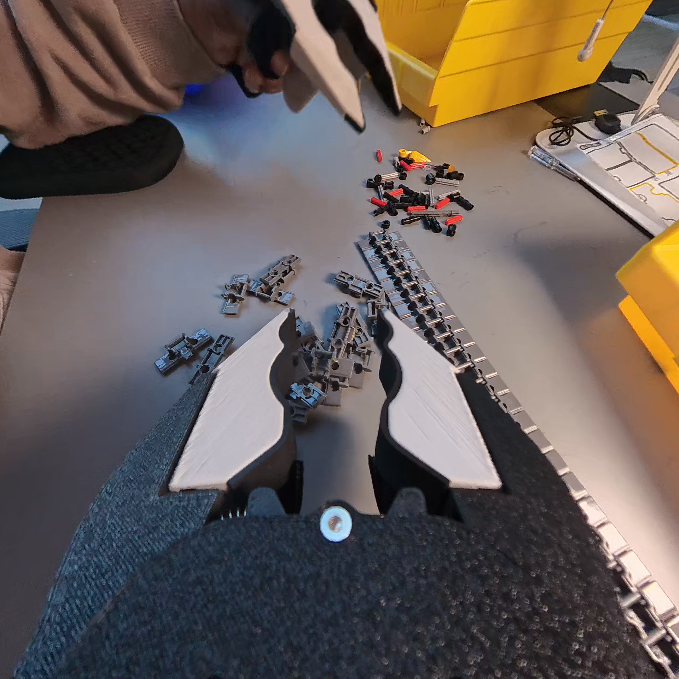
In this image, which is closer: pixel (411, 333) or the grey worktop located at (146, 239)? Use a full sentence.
When pixel (411, 333) and the grey worktop located at (146, 239) are compared by distance to the camera, the closer is pixel (411, 333).
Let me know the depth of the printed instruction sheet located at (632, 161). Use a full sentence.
Measured from the camera, the printed instruction sheet located at (632, 161) is 271 mm away.
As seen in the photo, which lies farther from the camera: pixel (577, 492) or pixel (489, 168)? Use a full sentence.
Comparing pixel (489, 168) and pixel (577, 492), the more distant object is pixel (489, 168).
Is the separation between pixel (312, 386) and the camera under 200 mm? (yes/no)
yes
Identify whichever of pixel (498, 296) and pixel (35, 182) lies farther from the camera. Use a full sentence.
Measured from the camera, the farther of pixel (498, 296) and pixel (35, 182) is pixel (35, 182).
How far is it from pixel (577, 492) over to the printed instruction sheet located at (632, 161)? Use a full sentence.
Going straight from pixel (577, 492) to the printed instruction sheet located at (632, 161) covers 318 mm.
